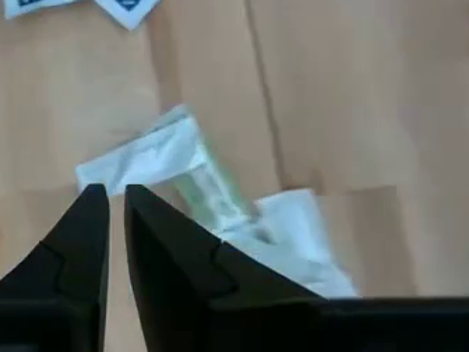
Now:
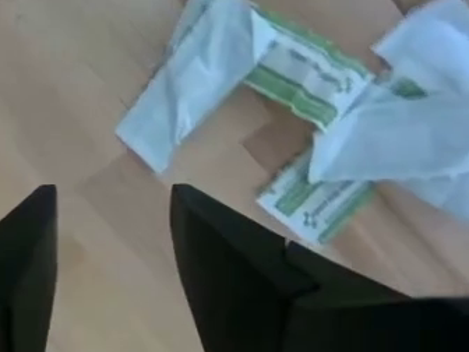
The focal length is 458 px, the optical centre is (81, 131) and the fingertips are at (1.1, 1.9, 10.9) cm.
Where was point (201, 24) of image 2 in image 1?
[167, 129]
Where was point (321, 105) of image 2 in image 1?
[211, 217]
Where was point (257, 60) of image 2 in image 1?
[187, 170]
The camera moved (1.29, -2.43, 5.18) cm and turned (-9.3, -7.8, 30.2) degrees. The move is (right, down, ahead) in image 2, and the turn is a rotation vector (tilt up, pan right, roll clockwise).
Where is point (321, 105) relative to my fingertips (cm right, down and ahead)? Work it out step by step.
In image 1: (211, 217)
Lens distortion: small
Without the rotation = (211, 217) rotated by (9.3, 7.8, -30.2) degrees = (286, 51)
Shift in y = 51 - 105 = -54 px
Pixels from centre = 51 - 131 = -80 px
Depth = (focal length · move down - pixels from centre · move ahead) / shift = (458 · (-2.43) - (-80) · 5.18) / (-54) = (-1112.94 - (-414.4)) / (-54) = -698.54 / (-54) = 12.9 cm
Right of the camera = (x - centre x) · depth / focal length = (321 - 81) · 12.9 / 458 = 6.8 cm
Down from the camera = (y - centre y) · depth / focal length = (105 - 131) · 12.9 / 458 = -0.7 cm
Offset = (right, down, depth) - fingertips = (6.8, -0.7, 12.9) - (1.1, 1.9, 10.9) = (5.7, -2.6, 2.0) cm
Between the fingers? no
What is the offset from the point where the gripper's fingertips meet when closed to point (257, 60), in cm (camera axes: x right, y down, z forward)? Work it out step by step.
In image 1: (187, 170)
Lens distortion: small
Without the rotation = (187, 170) rotated by (9.3, 7.8, -30.2) degrees = (240, 20)
Shift in y = 20 - 60 = -40 px
Pixels from centre = 20 - 131 = -111 px
Depth = (focal length · move down - pixels from centre · move ahead) / shift = (458 · (-2.43) - (-111) · 5.18) / (-40) = (-1112.94 - (-574.98)) / (-40) = -537.96 / (-40) = 13.4 cm
Right of the camera = (x - centre x) · depth / focal length = (257 - 81) · 13.4 / 458 = 5.1 cm
Down from the camera = (y - centre y) · depth / focal length = (60 - 131) · 13.4 / 458 = -2.1 cm
Offset = (right, down, depth) - fingertips = (5.1, -2.1, 13.4) - (1.1, 1.9, 10.9) = (4.0, -4.0, 2.5) cm
Between the fingers? no
